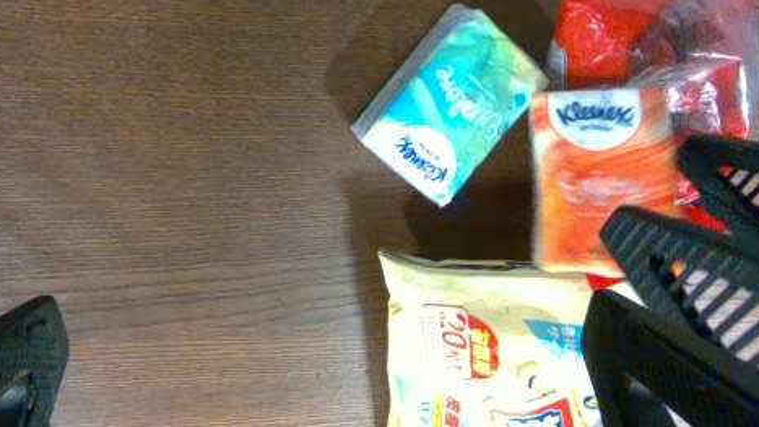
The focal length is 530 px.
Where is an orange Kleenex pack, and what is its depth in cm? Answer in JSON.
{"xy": [603, 137], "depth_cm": 21.3}
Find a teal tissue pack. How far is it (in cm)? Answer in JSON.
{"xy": [433, 124], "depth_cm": 22.7}
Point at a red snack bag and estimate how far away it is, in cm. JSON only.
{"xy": [657, 26], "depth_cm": 21.3}
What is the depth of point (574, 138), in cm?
21.6
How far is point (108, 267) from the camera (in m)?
0.25
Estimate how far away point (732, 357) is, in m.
0.07
